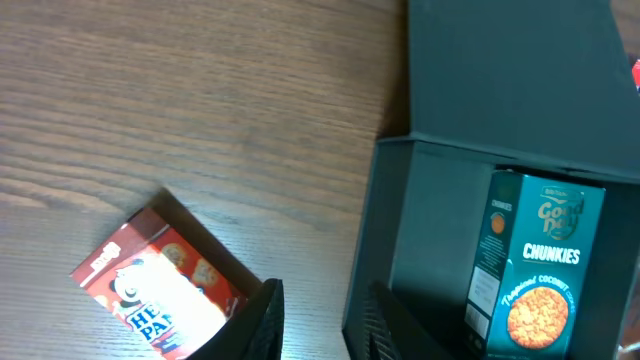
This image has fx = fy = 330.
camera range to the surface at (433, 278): 30.7 centimeters
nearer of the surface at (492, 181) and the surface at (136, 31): the surface at (136, 31)
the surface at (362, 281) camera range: 27.4 centimeters
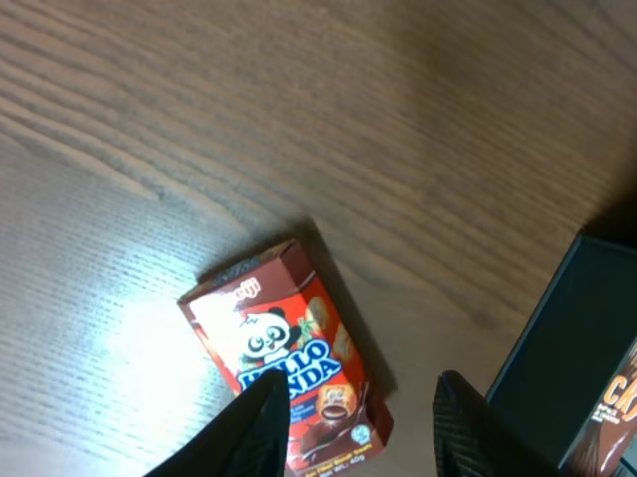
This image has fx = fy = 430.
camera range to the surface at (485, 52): 26.0 centimeters
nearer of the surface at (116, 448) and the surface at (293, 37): the surface at (293, 37)
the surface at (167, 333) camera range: 28.7 centimeters
